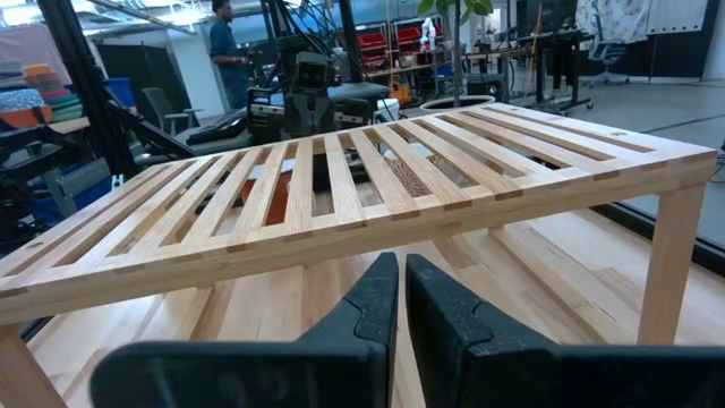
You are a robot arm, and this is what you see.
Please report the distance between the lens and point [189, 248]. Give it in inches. Its depth is about 7.3 in.
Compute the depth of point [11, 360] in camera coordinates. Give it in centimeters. Roughly 18.8 cm from the viewpoint.
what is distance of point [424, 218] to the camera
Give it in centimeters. Point [424, 218] sits about 18.9 cm away.
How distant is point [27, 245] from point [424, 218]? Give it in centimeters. About 24.3 cm.
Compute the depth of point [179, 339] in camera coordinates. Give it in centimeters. Roughly 38.7 cm.
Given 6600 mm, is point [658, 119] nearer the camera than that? yes
